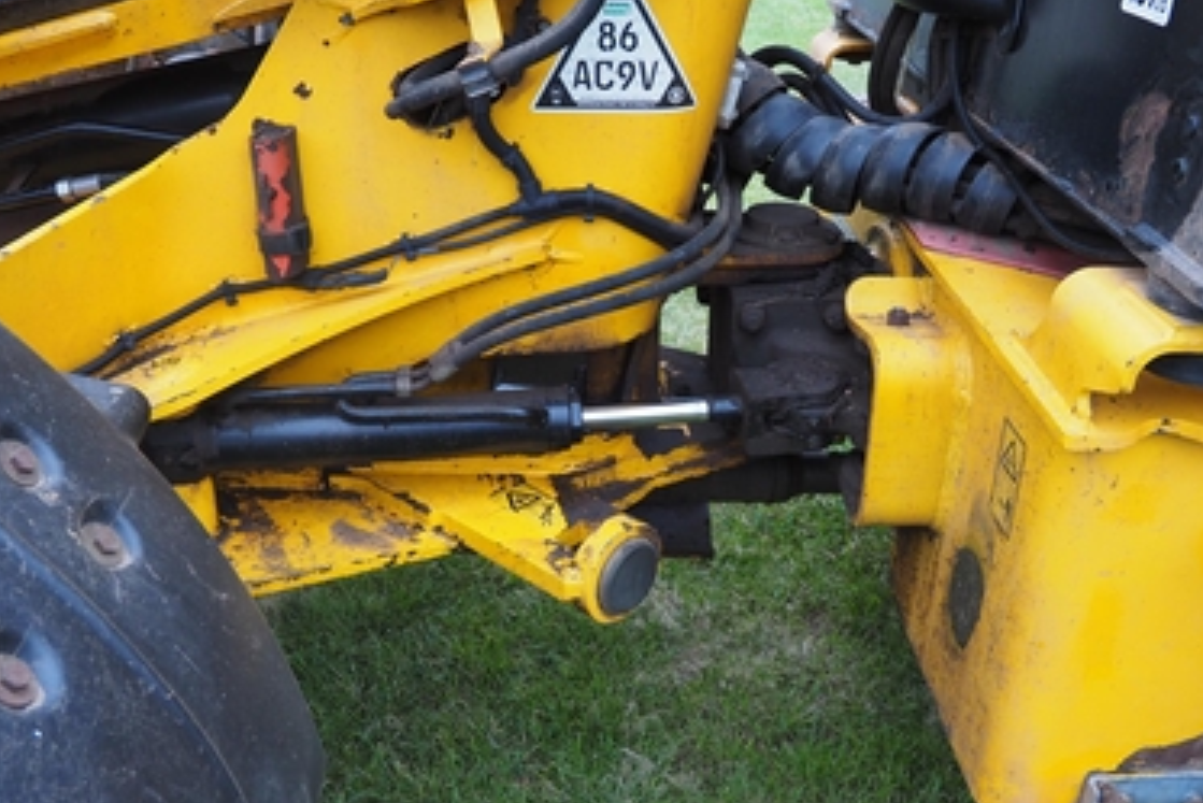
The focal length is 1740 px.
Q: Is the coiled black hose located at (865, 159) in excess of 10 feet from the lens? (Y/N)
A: N
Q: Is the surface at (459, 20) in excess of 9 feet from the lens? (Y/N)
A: N
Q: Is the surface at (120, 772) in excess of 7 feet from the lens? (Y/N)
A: N
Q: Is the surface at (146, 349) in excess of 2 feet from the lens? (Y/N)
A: Y
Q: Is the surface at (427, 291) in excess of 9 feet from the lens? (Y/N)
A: N
